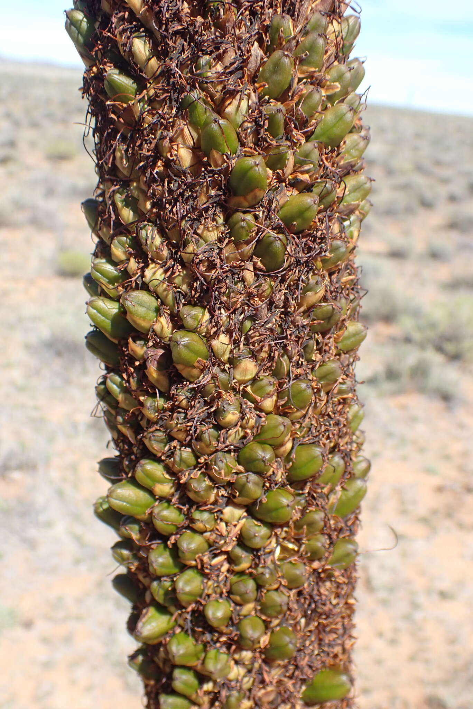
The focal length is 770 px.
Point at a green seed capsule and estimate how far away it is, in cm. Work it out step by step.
Position in the image: (248, 181)
Endpoints: (242, 208), (254, 155)
Size in the image = sqrt((254 - 242)**2 + (208 - 155)**2) = 54 px
Physical size ~ 1.4 cm
Depth = focal length * physical size / size in the image = 770 * 1.4 / 54 = 20.0 cm
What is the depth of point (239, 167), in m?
0.206
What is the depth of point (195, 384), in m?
0.221
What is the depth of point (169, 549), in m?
0.241
